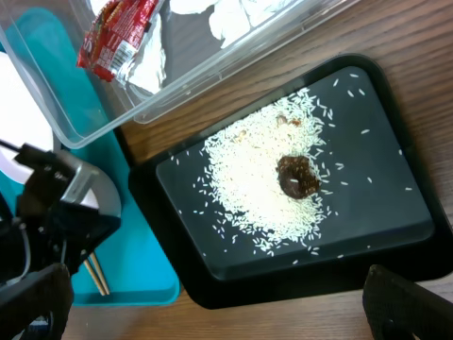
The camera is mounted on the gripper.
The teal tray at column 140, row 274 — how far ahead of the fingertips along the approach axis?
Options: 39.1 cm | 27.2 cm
27.2 cm
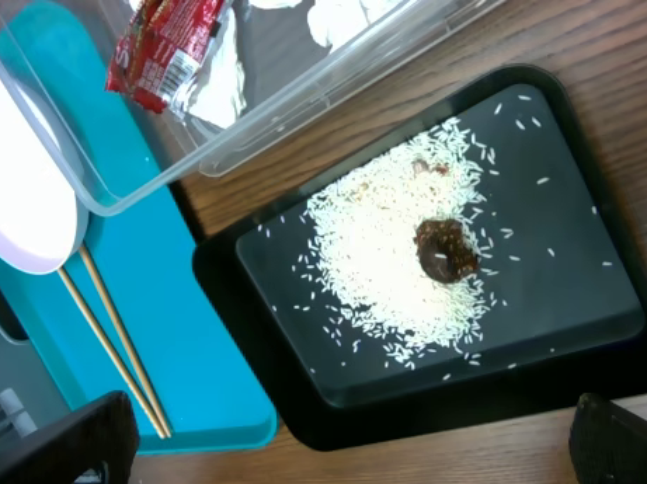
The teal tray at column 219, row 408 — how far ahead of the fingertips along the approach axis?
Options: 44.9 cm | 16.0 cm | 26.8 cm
26.8 cm
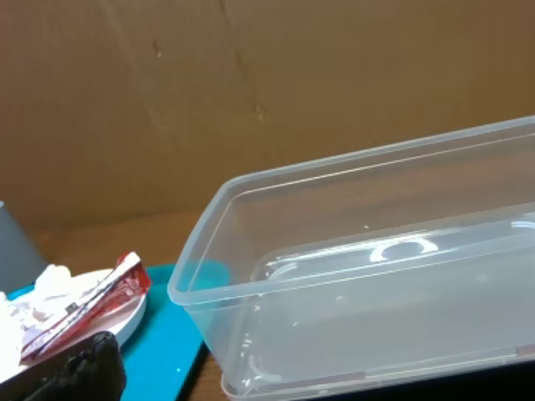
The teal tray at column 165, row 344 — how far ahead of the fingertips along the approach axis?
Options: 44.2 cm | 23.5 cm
23.5 cm
